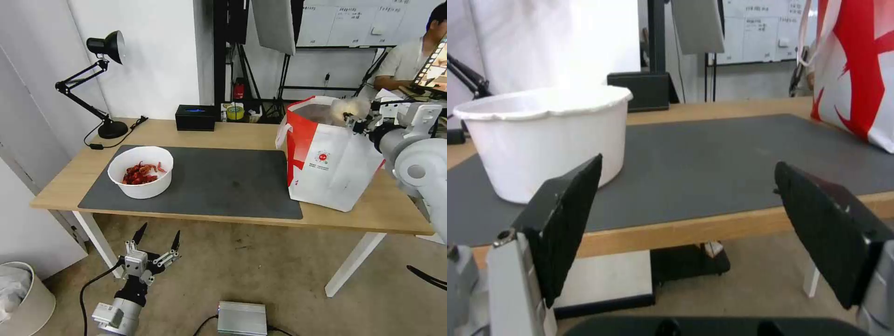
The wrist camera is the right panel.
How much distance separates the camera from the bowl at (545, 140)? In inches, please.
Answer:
Looks like 10.6 inches.
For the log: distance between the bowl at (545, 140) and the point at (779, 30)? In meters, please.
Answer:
Around 3.375 meters, point to point.
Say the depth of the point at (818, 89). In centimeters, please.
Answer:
Estimated at 55.5 centimeters.
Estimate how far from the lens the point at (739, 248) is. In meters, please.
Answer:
The depth is 1.487 meters.
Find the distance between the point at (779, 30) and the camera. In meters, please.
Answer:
It's roughly 2.937 meters from the lens.
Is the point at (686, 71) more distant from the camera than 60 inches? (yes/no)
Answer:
yes
